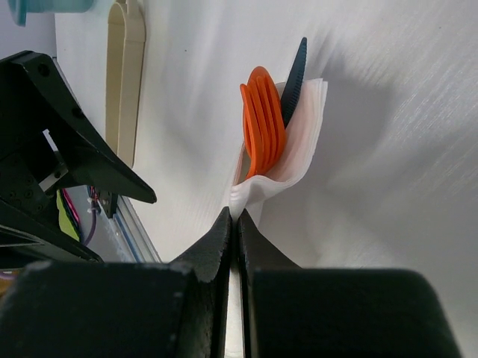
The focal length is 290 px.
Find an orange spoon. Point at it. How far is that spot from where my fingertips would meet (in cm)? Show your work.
Where the fingertips would meet: at (234, 214), depth ≈ 14.9 cm
Orange spoon: at (263, 123), depth ≈ 13.1 cm
Forward = object depth − fingertip depth = 13.1 − 14.9 = -1.8 cm
Right of the fingertips ≈ 1.3 cm
Down from the fingertips ≈ -4.3 cm
Total distance = √(forward² + right² + down²) = √((-1.8)² + 1.3² + (-4.3)²) = 4.8 cm
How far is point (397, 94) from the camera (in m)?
0.122
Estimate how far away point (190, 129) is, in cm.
25.1
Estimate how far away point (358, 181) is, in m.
0.141
